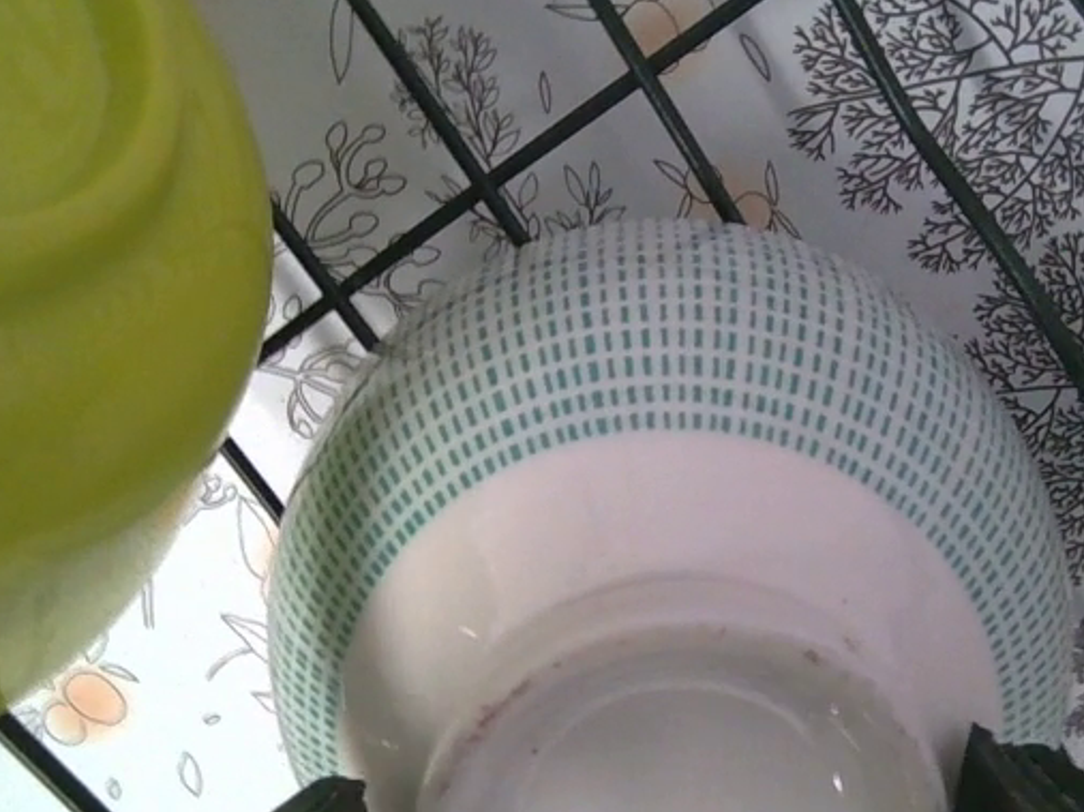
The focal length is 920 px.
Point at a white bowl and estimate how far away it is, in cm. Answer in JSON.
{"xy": [673, 573], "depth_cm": 8.8}
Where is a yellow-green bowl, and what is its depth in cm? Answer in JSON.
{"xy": [5, 241], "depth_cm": 6.8}
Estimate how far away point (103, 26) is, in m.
0.08
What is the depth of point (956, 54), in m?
0.14
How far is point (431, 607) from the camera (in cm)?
9.4
